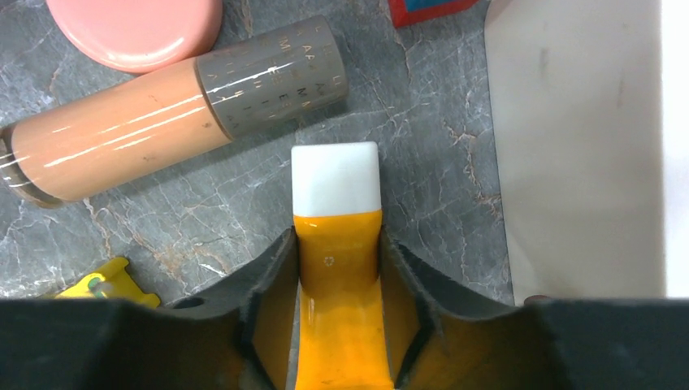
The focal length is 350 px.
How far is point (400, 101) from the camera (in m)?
0.147
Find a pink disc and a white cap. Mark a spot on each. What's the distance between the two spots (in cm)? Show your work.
Pink disc: at (137, 34), depth ≈ 11.8 cm
White cap: at (335, 175), depth ≈ 12.9 cm
Offset in the image plane ≈ 8.2 cm
Depth offset = 12.9 - 11.8 = 1.1 cm
Total distance = √(offset in the image plane² + depth offset²) = √(8.2² + 1.1²) = 8.3 cm
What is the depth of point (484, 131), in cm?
15.3
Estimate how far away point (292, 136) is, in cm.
14.6
